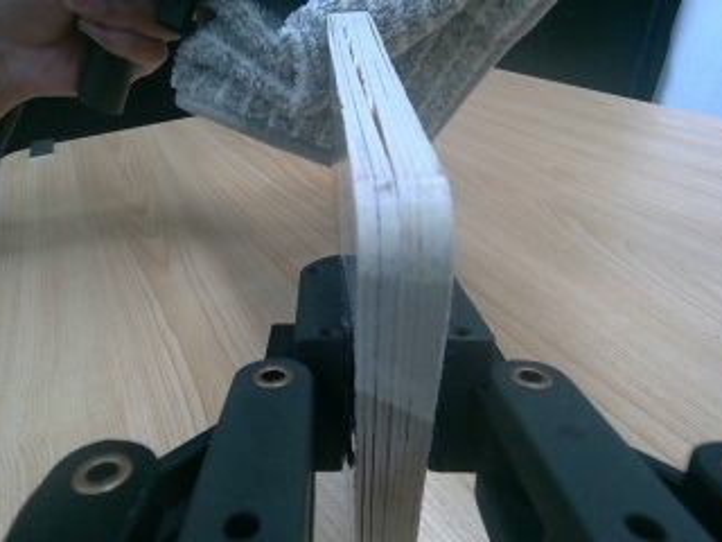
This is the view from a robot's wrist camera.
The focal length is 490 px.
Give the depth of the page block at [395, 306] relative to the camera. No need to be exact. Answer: 6 centimetres.
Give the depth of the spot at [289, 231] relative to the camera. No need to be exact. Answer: 31 centimetres.
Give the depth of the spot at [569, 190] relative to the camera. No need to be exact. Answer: 35 centimetres.
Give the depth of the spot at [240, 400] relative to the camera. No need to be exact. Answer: 7 centimetres.
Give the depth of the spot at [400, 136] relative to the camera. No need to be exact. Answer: 7 centimetres.
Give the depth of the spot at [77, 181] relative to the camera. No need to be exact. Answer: 40 centimetres.
